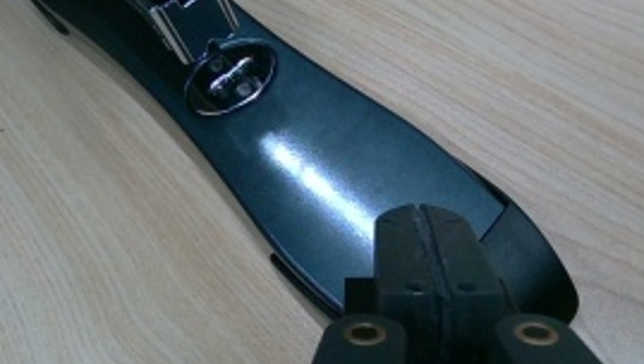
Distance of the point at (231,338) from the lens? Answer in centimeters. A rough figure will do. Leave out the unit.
13

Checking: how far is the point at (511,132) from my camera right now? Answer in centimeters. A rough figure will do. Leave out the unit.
14

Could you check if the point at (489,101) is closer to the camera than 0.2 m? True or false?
true

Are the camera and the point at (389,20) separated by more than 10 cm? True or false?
true

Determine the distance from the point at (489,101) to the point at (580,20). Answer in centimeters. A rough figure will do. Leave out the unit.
4

